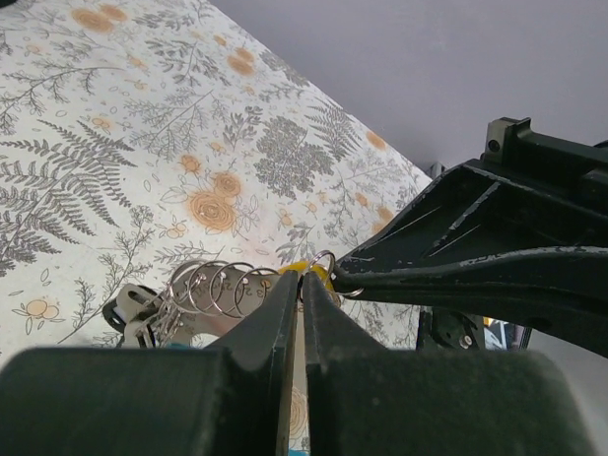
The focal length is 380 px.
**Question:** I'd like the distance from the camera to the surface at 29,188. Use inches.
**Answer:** 10.2 in

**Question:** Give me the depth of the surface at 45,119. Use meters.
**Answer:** 0.301 m

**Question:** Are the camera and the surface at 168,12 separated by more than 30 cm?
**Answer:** yes

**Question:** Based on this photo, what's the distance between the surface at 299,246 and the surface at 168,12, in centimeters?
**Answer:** 38.1 cm

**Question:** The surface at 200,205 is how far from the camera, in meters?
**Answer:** 0.333 m

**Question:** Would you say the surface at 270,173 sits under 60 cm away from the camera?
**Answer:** yes

